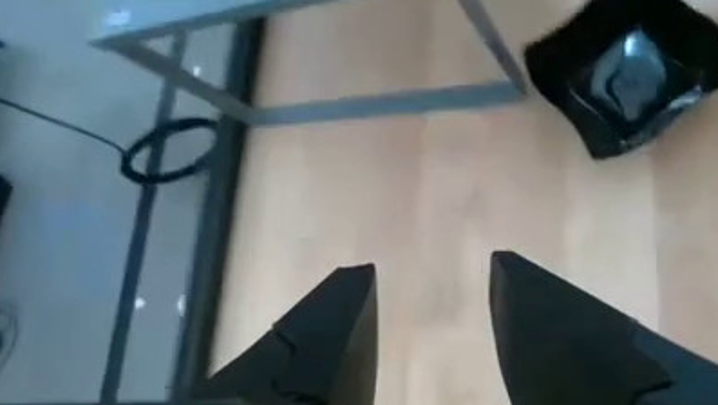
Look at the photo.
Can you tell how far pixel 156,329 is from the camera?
approx. 165.2cm
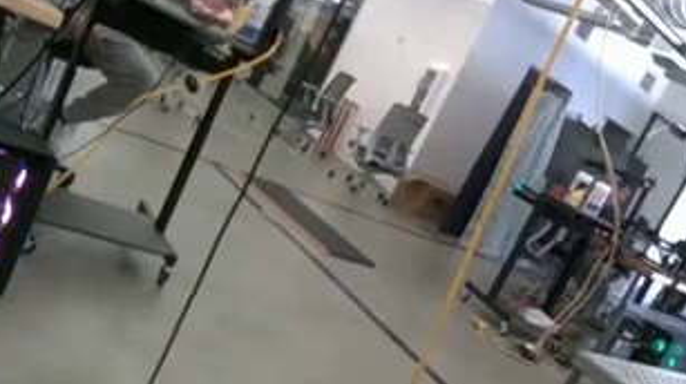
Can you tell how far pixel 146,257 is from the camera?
approx. 316.0cm
